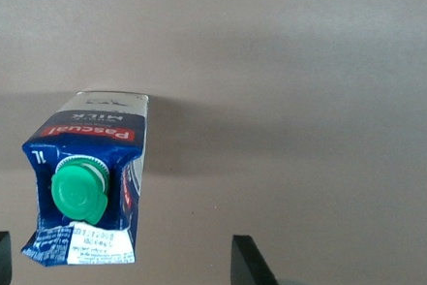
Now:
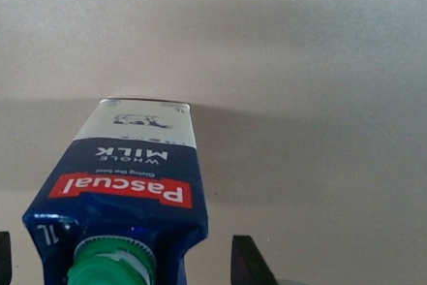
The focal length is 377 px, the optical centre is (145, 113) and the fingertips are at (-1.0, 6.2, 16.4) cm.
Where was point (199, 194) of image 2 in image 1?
[141, 137]
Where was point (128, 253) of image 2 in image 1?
[90, 166]
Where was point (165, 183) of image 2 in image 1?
[117, 130]
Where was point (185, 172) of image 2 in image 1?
[133, 126]
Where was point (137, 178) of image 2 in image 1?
[99, 127]
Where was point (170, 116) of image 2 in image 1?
[130, 100]
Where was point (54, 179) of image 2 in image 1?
[43, 128]
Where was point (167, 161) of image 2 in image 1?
[122, 120]
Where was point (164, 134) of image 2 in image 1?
[122, 108]
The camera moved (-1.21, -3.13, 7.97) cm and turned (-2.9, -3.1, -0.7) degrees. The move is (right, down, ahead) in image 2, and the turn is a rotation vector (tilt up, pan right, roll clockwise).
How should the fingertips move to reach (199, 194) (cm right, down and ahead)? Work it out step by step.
Same point in image 1: (141, 137)
Lens distortion: small
Without the rotation = (141, 137) rotated by (2.9, 3.1, 0.7) degrees = (161, 118)
Parallax in y = 118 - 194 = -76 px
Pixels from centre = 118 - 113 = 5 px
Depth = (focal length * move down - pixels from centre * move ahead) / parallax = (377 * (-3.13) - 5 * 7.97) / (-76) = (-1180.01 - 39.85) / (-76) = -1219.86 / (-76) = 16.1 cm
Right of the camera = (x - centre x) * depth / focal length = (199 - 145) * 16.1 / 377 = 2.3 cm
Down from the camera = (y - centre y) * depth / focal length = (194 - 113) * 16.1 / 377 = 3.5 cm
Offset = (right, down, depth) - fingertips = (2.3, 3.5, 16.1) - (-1.0, 6.2, 16.4) = (3.3, -2.7, -0.3) cm
Between the fingers? no
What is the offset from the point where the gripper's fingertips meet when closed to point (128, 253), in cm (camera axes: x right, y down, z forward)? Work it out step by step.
Same point in image 1: (90, 166)
Lens distortion: small
Without the rotation = (90, 166) rotated by (2.9, 3.1, 0.7) degrees = (110, 146)
Parallax in y = 146 - 253 = -107 px
Pixels from centre = 146 - 113 = 33 px
Depth = (focal length * move down - pixels from centre * move ahead) / parallax = (377 * (-3.13) - 33 * 7.97) / (-107) = (-1180.01 - 263.01) / (-107) = -1443.02 / (-107) = 13.5 cm
Right of the camera = (x - centre x) * depth / focal length = (128 - 145) * 13.5 / 377 = -0.6 cm
Down from the camera = (y - centre y) * depth / focal length = (253 - 113) * 13.5 / 377 = 5.0 cm
Offset = (right, down, depth) - fingertips = (-0.6, 5.0, 13.5) - (-1.0, 6.2, 16.4) = (0.4, -1.2, -2.9) cm
Between the fingers? maybe
